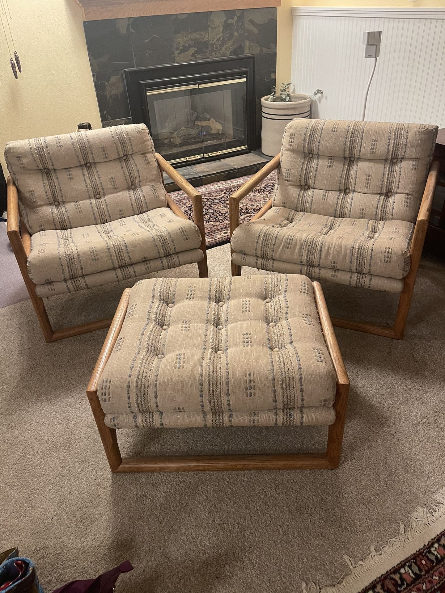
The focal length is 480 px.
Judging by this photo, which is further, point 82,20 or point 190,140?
point 190,140

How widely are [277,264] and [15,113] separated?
2.47 meters

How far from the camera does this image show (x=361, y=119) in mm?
3854

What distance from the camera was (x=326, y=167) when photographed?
2.29 metres

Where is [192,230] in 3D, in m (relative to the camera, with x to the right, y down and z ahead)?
(-0.13, -0.29, 2.12)

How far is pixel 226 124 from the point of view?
4246 millimetres

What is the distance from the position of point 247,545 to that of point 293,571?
14 cm

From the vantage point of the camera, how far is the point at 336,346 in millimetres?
1435

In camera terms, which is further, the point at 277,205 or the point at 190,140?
the point at 190,140

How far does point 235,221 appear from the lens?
221 centimetres

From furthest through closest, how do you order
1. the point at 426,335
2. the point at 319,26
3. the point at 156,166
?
the point at 319,26, the point at 156,166, the point at 426,335

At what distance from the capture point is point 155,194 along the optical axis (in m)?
2.44

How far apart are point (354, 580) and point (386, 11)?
3517mm

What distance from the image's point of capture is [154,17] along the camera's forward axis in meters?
3.59

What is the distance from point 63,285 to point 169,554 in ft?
3.77

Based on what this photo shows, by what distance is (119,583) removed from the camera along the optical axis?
1233 millimetres

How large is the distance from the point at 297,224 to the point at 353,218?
28cm

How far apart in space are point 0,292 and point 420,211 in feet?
6.92

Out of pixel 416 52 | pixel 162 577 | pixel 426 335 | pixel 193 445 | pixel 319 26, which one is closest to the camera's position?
pixel 162 577

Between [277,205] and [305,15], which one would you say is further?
[305,15]

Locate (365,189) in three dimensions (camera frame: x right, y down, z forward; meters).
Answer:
(0.67, -0.50, 2.22)

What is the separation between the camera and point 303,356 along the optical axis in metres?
1.35

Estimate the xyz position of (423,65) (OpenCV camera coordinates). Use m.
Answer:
(1.35, -1.56, 3.21)
